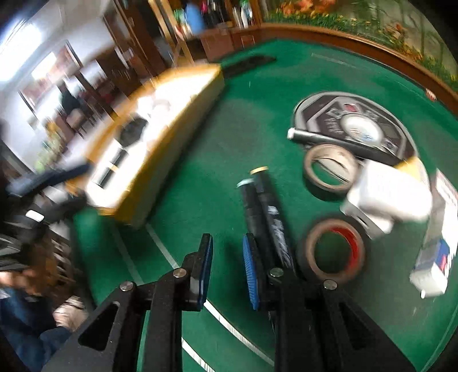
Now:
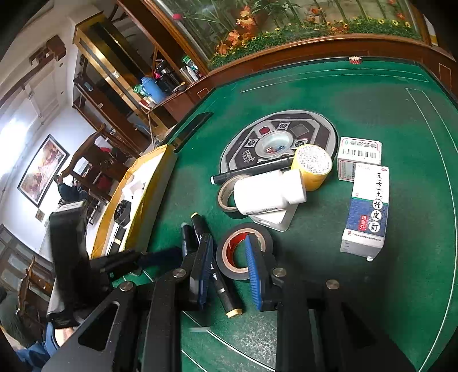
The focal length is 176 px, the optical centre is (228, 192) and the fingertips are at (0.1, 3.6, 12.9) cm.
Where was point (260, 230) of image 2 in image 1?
[359, 232]
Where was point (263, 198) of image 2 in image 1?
[396, 201]
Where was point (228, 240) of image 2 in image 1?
[318, 229]
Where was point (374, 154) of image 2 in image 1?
[455, 204]
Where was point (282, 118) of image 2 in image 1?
[369, 106]
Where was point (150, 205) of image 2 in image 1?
[180, 134]
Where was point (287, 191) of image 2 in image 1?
[416, 206]
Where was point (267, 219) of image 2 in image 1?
[375, 223]
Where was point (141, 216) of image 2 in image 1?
[166, 147]
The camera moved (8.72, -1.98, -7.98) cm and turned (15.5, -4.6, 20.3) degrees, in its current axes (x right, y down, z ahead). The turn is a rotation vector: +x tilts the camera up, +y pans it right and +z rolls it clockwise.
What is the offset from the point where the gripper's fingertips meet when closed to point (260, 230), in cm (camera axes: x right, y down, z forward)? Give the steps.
In image 1: (359, 232)
Lens distortion: too large to triangulate
Depth: about 17.0 cm
Right of the camera = (x - centre x) * depth / focal length = (260 - 228) * 17.0 / 176 = 3.1 cm
Down from the camera = (y - centre y) * depth / focal length = (230 - 192) * 17.0 / 176 = 3.7 cm
From the fingertips = (right, down, depth) - fingertips = (3.1, 3.7, 17.0) - (0.1, 3.6, 12.9) = (3.0, 0.1, 4.1) cm
Between the fingers? no
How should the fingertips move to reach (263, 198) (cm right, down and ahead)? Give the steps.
In image 1: (396, 201)
Lens distortion: too large to triangulate
Depth: about 14.8 cm
Right of the camera = (x - centre x) * depth / focal length = (263 - 228) * 14.8 / 176 = 2.9 cm
Down from the camera = (y - centre y) * depth / focal length = (198 - 192) * 14.8 / 176 = 0.5 cm
From the fingertips = (right, down, depth) - fingertips = (2.9, 0.5, 14.8) - (0.1, 3.6, 12.9) = (2.8, -3.1, 1.9) cm
Between the fingers? no
